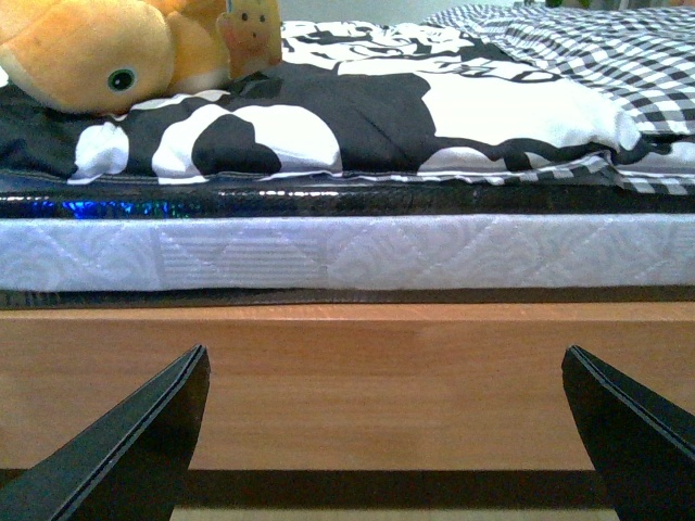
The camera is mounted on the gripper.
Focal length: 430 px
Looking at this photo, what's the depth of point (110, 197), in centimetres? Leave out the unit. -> 26.6
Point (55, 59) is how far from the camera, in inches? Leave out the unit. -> 10.5
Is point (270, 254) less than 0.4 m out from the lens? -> yes
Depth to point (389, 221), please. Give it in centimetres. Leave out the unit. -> 27.5
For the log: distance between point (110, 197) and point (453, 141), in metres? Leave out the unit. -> 0.217
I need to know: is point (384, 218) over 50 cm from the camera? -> no
